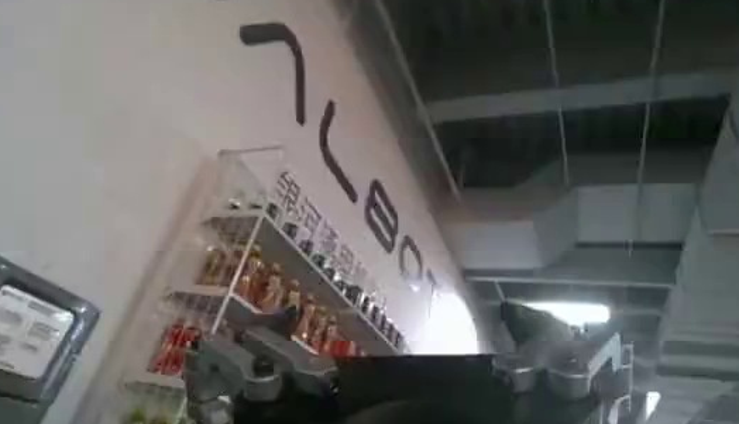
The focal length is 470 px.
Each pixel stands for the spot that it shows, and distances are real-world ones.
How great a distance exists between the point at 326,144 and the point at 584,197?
296.1 centimetres

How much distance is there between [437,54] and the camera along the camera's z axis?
14.823ft

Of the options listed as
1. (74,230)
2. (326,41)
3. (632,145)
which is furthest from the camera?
(632,145)

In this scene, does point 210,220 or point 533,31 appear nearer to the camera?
point 210,220

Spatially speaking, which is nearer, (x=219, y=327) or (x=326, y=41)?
(x=219, y=327)

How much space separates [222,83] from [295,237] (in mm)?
857

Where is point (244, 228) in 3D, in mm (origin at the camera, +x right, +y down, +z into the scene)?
(-502, 68, 1894)

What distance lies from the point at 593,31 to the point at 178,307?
3.805 metres

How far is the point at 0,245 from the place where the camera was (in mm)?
1408

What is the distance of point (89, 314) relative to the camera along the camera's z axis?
2.257 ft

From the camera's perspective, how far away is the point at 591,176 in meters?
4.582

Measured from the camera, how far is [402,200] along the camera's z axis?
4238mm

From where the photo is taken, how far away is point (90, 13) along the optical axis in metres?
1.669

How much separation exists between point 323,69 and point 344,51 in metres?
0.373

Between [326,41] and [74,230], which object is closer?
[74,230]

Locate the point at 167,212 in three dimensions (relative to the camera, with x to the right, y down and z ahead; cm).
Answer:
(-83.5, 0.0, 194.3)

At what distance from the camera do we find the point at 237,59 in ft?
7.722

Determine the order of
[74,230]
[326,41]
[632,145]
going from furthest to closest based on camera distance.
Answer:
[632,145] → [326,41] → [74,230]

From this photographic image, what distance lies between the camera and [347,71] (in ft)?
11.116

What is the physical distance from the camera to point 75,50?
162.0 centimetres

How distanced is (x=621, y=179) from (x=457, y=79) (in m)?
1.865

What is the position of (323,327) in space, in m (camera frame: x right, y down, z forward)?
(-0.229, 0.578, 2.358)

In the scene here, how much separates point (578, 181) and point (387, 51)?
2.303 meters
